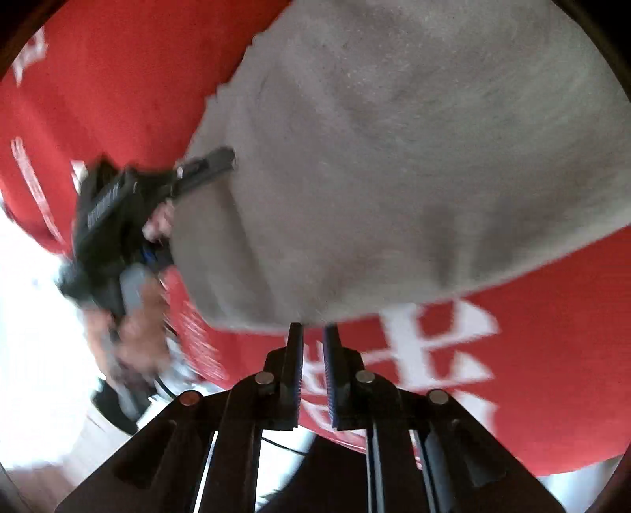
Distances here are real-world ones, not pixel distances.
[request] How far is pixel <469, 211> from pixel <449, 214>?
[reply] 1.0 cm
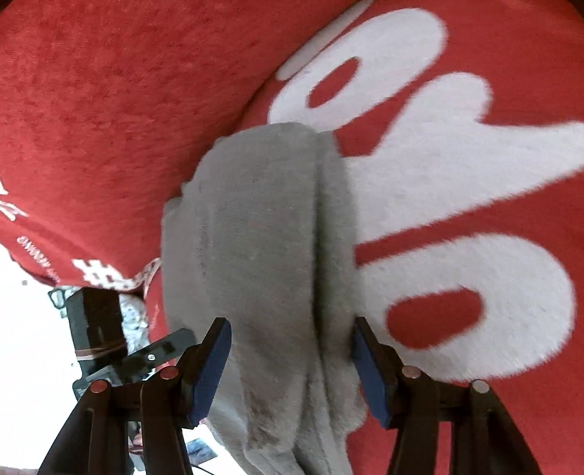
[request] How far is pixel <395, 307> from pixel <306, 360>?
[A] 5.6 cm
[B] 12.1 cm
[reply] A
